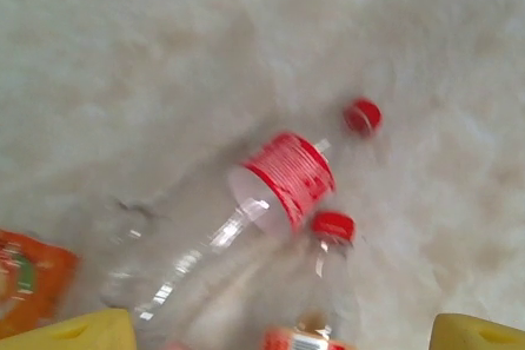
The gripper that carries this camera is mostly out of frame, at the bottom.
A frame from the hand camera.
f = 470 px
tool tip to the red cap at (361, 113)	29 cm
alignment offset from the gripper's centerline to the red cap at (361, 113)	6 cm to the right, 5 cm down
